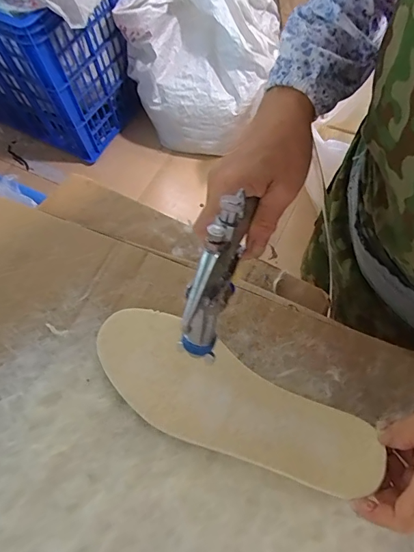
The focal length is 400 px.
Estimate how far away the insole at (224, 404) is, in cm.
35.3
